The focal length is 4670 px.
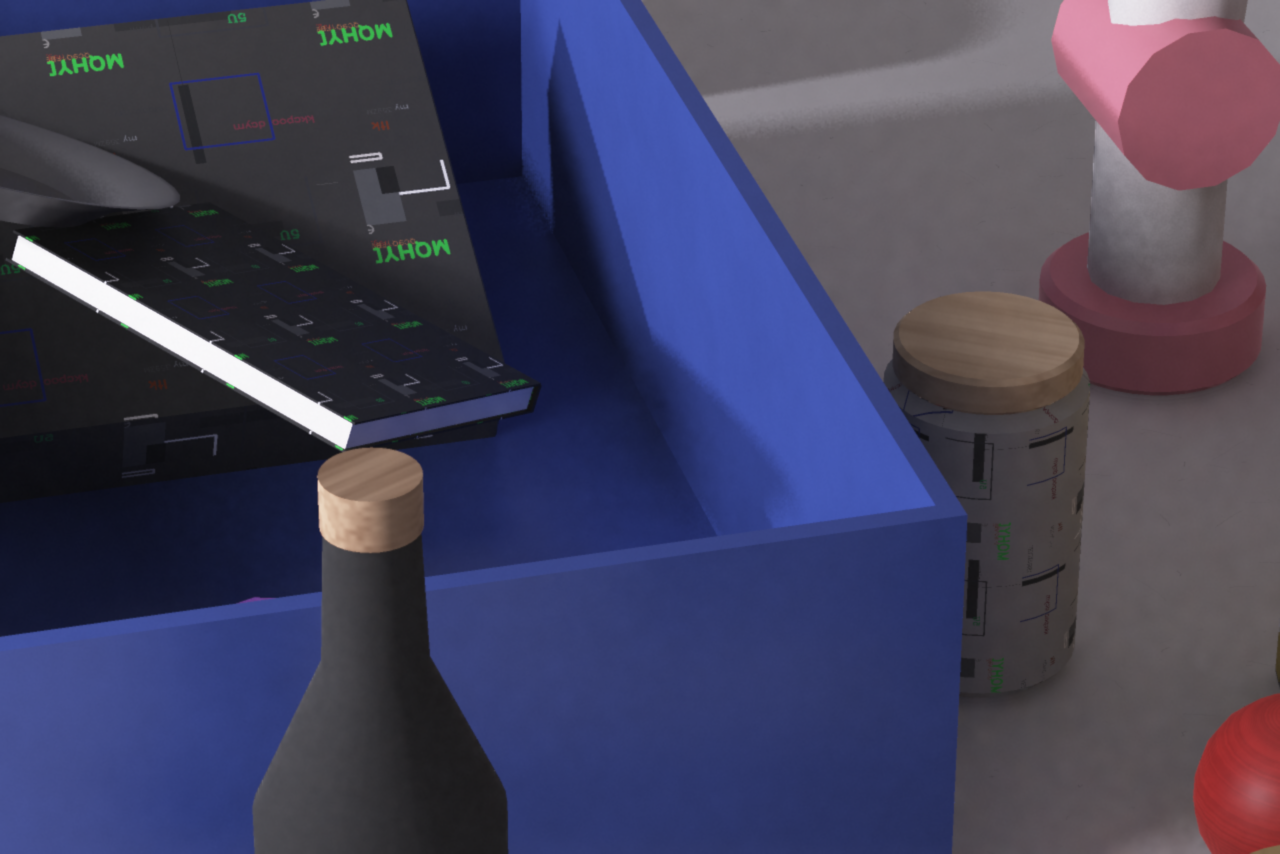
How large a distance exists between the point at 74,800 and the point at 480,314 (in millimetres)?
438

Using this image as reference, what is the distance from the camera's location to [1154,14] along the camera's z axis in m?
1.910

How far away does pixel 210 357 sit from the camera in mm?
1774

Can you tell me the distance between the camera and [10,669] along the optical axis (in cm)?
149.8

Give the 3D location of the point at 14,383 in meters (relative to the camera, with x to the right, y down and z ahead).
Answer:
(-0.250, -0.017, 1.870)

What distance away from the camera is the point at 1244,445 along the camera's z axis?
1942 millimetres

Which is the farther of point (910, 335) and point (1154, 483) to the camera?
point (1154, 483)

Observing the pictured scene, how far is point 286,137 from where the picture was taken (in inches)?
76.98

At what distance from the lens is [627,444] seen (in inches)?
76.18

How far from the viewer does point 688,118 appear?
1831 mm

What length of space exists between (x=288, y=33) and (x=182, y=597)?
0.282 metres

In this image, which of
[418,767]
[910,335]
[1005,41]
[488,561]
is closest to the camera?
[418,767]

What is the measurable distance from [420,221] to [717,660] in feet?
1.377

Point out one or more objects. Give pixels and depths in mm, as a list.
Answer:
- book (276,325): 1808 mm

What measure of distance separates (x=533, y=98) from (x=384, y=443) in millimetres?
374

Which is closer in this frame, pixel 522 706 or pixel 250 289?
pixel 522 706

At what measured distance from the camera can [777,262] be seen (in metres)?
1.730

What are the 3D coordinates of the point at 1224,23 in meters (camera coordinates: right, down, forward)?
(0.238, -0.165, 1.906)
